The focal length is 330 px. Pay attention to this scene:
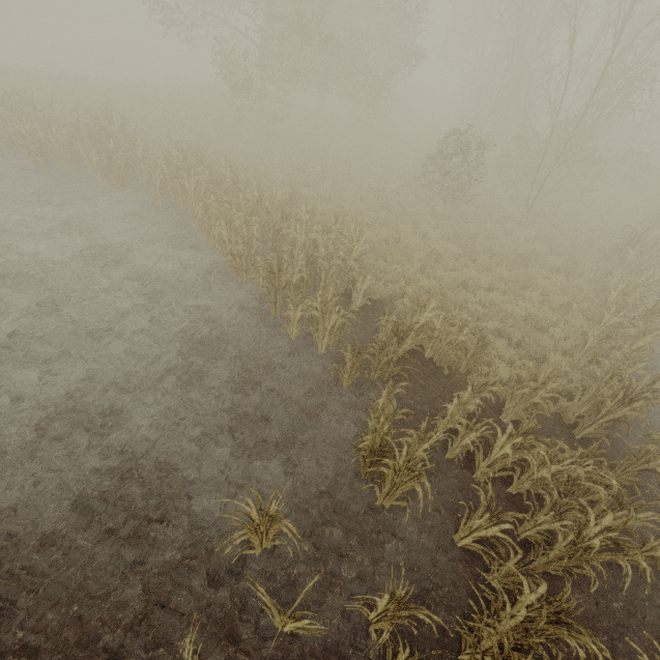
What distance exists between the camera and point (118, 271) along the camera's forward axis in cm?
902

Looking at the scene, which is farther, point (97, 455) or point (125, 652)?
point (97, 455)

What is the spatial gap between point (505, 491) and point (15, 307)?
439 inches

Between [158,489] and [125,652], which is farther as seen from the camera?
[158,489]

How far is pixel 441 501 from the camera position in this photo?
19.2 ft

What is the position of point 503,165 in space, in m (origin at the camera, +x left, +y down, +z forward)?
(-10.18, -9.70, 19.46)

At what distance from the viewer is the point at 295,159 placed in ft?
53.2

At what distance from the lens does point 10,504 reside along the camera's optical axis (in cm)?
489

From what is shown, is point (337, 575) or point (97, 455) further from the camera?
point (97, 455)

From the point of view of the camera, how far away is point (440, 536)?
546cm

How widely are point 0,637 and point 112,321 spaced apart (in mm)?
5524

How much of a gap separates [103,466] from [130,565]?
1.64 metres

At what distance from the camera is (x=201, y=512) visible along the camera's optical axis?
519cm

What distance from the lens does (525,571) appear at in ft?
14.5

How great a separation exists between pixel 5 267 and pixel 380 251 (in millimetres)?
10595

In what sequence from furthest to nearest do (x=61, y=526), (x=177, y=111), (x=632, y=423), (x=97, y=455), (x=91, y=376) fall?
(x=177, y=111) > (x=632, y=423) > (x=91, y=376) > (x=97, y=455) > (x=61, y=526)

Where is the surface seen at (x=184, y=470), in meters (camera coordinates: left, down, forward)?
(2.44, 2.37, 5.59)

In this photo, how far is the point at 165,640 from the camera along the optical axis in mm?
4112

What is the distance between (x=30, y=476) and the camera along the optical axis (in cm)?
519

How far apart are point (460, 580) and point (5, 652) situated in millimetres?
5863

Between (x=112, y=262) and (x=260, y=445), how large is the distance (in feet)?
22.9

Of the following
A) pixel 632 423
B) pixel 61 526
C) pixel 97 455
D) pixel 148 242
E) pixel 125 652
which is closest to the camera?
pixel 125 652
